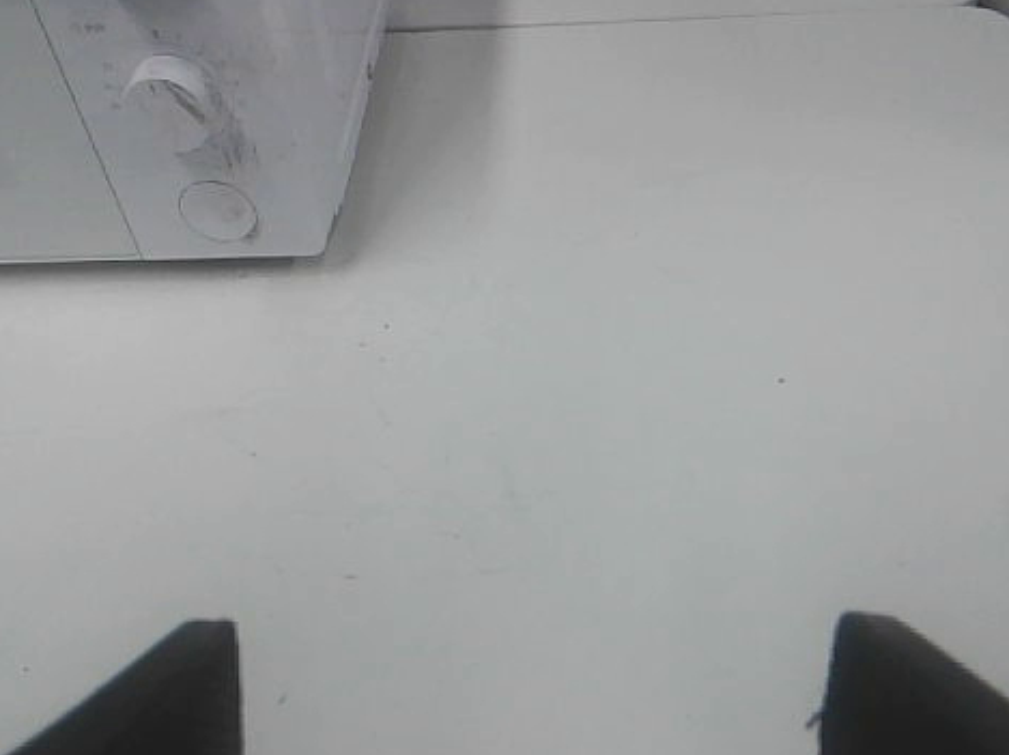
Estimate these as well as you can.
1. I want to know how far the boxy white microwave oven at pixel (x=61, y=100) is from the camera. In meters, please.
about 0.472 meters
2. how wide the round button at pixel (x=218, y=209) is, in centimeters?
about 3.5 centimeters
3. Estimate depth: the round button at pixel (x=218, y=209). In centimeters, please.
about 51.4 centimeters
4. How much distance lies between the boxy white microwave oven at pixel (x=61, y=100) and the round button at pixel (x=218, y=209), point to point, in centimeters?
about 8.0 centimeters
